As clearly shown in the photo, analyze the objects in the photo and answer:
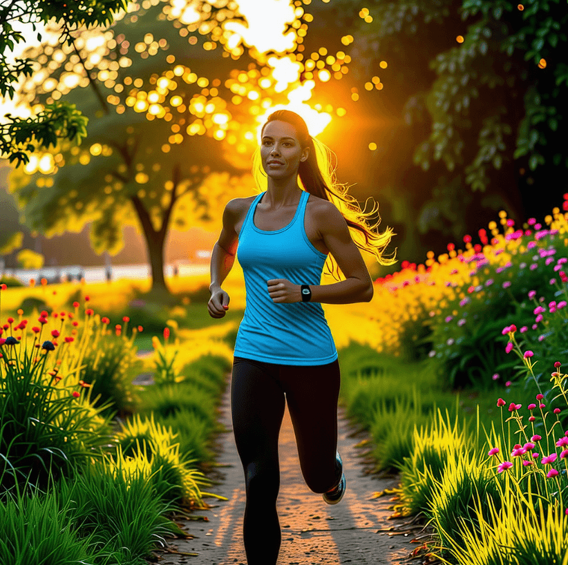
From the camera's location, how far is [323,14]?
1953cm

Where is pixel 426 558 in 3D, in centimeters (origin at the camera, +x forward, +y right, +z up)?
(391, 79, -154)

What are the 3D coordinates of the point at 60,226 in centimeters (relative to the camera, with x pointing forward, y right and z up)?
(3170, -1010, 254)

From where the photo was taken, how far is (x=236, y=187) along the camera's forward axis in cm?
3216

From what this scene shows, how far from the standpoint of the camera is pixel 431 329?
32.7 feet

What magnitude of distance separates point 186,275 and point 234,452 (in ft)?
164

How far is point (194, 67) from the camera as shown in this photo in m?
26.1

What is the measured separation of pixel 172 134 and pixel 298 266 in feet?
80.9

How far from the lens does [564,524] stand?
2775 millimetres

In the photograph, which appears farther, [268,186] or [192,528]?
[192,528]

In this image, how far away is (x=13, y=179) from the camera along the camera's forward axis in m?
31.5

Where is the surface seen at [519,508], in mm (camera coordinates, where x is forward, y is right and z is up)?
(2900, 975, -935)

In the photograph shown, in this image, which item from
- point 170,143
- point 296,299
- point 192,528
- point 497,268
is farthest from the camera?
point 170,143

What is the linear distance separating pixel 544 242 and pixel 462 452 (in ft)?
14.1

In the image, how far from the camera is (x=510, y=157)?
14367 mm

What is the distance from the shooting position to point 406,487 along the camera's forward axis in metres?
4.74

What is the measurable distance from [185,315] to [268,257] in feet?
61.0

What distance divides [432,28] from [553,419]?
479 inches

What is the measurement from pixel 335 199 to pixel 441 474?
1.89 m

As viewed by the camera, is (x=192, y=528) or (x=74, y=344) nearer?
(x=192, y=528)

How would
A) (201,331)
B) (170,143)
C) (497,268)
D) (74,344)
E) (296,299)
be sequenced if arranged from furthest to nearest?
1. (170,143)
2. (201,331)
3. (497,268)
4. (74,344)
5. (296,299)

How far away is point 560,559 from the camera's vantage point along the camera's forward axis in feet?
8.64

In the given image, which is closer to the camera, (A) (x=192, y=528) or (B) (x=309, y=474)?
(B) (x=309, y=474)
